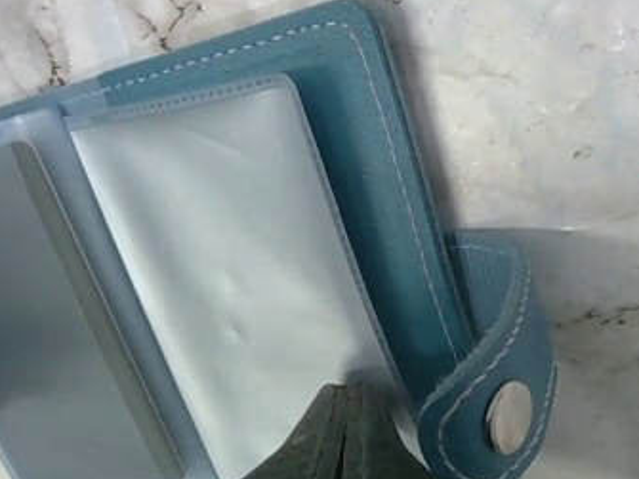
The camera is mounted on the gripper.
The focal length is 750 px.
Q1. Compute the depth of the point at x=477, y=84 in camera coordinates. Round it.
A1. 12 centimetres

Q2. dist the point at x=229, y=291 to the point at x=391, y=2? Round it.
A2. 6 centimetres

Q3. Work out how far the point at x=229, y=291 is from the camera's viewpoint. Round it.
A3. 15 centimetres

